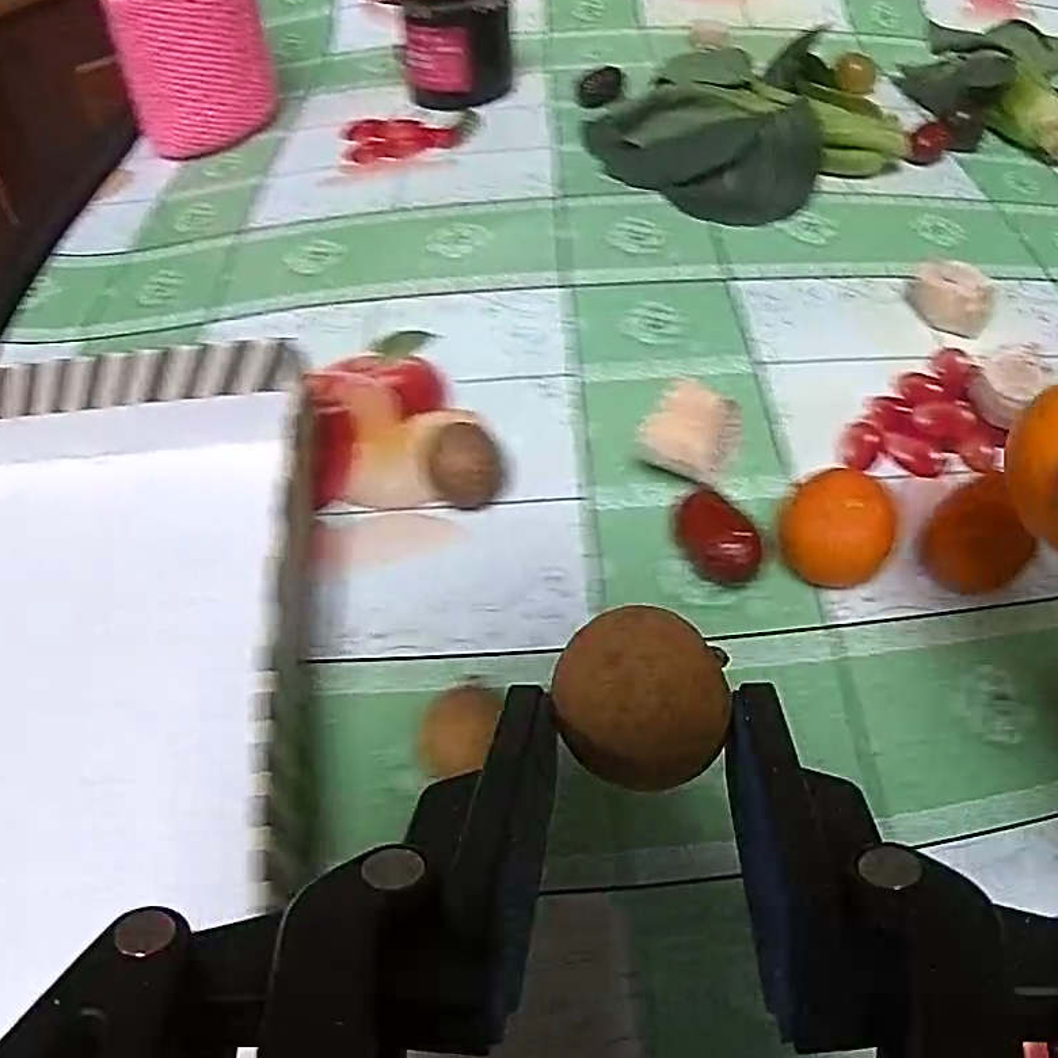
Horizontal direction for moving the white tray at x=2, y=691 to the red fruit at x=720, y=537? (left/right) Right
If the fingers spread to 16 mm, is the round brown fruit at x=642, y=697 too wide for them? Yes
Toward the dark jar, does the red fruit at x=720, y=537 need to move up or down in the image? Up
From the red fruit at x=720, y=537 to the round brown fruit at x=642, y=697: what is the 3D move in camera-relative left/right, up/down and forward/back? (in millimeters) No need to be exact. Left 20 mm, down 16 mm, back 96 mm
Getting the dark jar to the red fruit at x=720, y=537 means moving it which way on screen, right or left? Right
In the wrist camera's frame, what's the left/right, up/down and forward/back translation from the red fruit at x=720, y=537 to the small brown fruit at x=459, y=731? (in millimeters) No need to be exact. Left 58 mm, down 39 mm, back 39 mm
